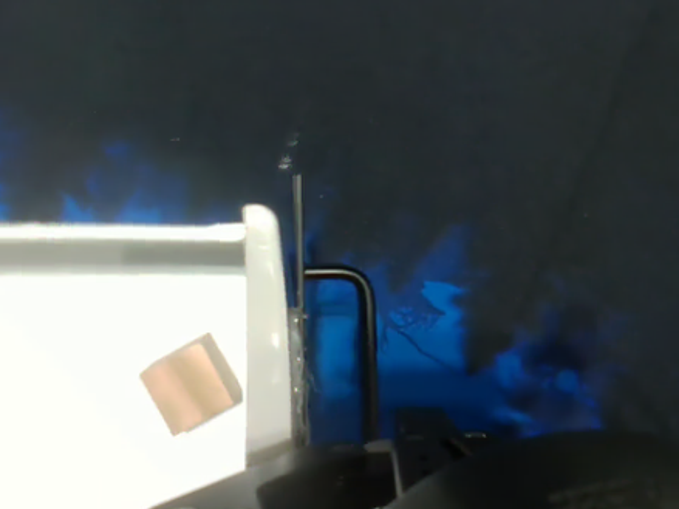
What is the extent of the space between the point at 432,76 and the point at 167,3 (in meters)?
0.162

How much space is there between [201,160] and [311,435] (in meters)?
0.177

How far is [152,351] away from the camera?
31.4 centimetres

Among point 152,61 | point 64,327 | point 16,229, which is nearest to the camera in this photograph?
point 16,229

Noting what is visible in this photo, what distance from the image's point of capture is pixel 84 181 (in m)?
0.413

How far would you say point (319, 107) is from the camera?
41.5 centimetres

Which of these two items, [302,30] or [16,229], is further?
[302,30]

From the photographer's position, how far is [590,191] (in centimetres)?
42.0

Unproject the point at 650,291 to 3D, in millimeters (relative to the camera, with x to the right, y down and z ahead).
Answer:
(182, 22, 421)

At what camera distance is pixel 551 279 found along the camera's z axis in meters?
0.420

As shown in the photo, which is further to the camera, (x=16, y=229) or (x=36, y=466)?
(x=36, y=466)

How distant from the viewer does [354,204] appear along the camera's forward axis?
1.366 ft

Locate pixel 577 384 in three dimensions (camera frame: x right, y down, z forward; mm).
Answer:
(140, 77, 421)

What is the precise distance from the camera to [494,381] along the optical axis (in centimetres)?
42.0

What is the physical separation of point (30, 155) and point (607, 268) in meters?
0.349

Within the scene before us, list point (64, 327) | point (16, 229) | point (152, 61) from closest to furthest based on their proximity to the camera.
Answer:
point (16, 229)
point (64, 327)
point (152, 61)

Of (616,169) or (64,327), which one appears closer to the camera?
(64,327)

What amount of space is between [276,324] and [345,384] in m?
0.195

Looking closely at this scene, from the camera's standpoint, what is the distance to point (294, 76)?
1.359 feet

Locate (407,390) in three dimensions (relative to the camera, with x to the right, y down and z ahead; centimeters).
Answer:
(4.1, 8.1, 41.9)

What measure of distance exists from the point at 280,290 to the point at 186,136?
211 millimetres

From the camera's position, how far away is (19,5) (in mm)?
409

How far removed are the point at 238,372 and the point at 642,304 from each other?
24.9 cm
